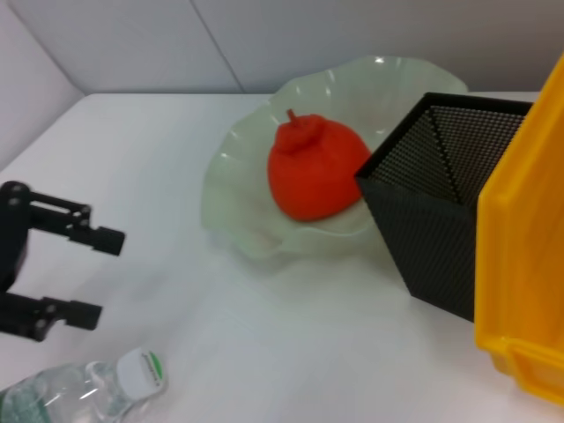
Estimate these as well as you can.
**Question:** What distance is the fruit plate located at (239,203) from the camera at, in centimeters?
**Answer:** 44.9 cm

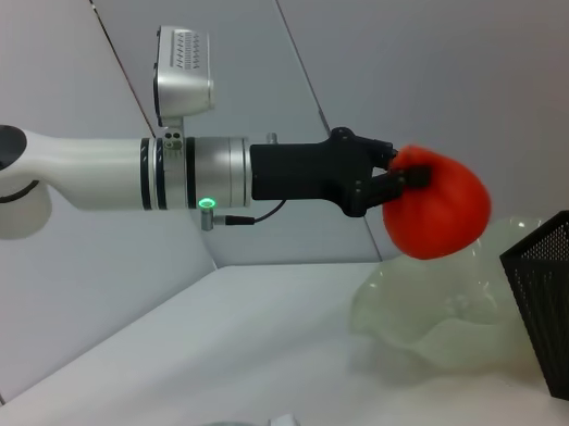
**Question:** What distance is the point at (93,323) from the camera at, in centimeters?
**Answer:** 101.9 cm

